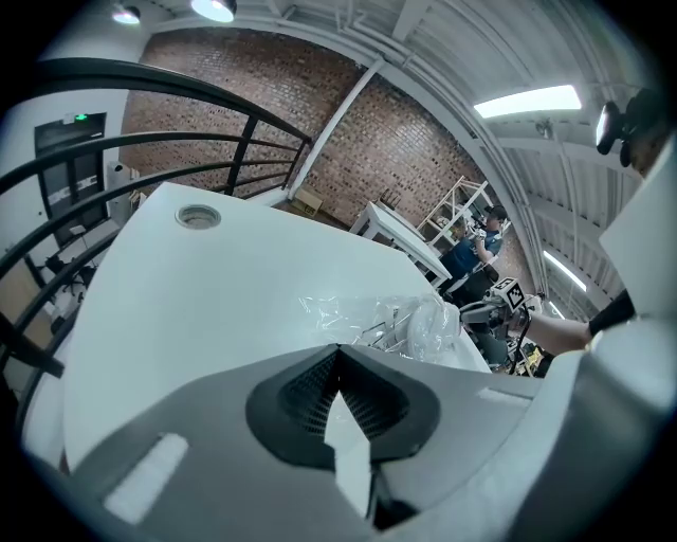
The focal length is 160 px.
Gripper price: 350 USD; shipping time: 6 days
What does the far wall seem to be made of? Brick
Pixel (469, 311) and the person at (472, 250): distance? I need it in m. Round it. It's about 1.6 m.
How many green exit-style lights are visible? Just one
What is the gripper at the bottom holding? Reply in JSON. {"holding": null}
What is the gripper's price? The gripper's price is 350 USD.
